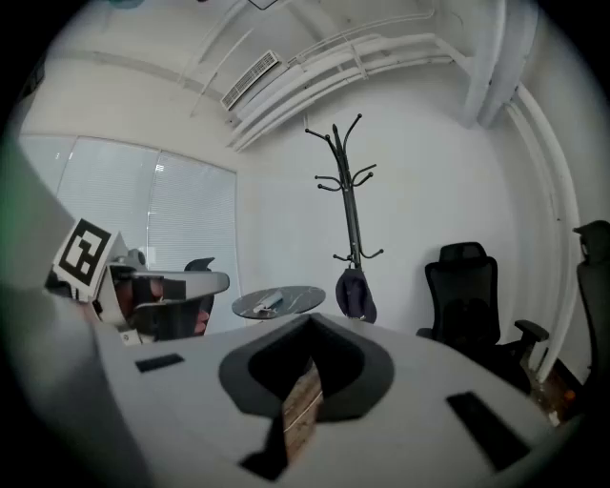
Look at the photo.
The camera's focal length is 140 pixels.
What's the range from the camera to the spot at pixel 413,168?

That's 94.9 centimeters.

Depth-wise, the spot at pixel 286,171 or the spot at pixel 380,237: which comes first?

The spot at pixel 380,237, by the look of it.

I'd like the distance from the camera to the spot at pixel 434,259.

Close to 88.4 centimeters.

